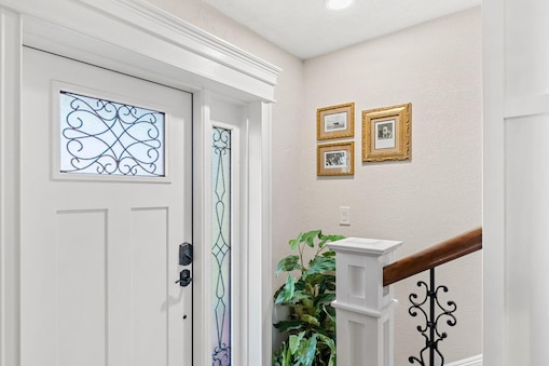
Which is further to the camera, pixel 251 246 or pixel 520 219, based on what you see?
pixel 251 246

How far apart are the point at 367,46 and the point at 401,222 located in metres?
1.20

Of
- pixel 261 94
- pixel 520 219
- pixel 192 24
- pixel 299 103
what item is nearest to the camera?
pixel 520 219

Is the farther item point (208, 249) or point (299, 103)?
point (299, 103)

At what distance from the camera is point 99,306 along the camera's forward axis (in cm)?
146

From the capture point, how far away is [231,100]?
2105 mm

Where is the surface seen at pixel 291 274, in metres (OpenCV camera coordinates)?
(0.12, 0.66, 2.38)

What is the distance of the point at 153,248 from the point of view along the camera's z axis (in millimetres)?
1681

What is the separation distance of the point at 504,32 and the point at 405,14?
134 centimetres

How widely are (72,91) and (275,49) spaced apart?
54.5 inches

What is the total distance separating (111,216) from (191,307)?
71 cm

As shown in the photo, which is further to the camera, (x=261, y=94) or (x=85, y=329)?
(x=261, y=94)

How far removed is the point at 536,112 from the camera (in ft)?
2.72

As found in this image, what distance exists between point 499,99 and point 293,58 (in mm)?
1849

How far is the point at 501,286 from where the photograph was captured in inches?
33.4

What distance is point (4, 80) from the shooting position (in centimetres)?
105

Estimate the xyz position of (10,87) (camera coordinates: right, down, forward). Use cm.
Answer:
(-88, -32, 106)

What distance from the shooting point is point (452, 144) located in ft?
6.71

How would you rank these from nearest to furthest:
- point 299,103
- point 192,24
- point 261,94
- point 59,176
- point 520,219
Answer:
point 520,219, point 59,176, point 192,24, point 261,94, point 299,103

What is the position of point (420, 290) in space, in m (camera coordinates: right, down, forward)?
(0.90, 0.67, 2.12)

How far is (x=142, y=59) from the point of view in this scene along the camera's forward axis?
148cm

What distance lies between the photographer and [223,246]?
2.10 m

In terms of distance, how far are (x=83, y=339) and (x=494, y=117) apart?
5.63 ft
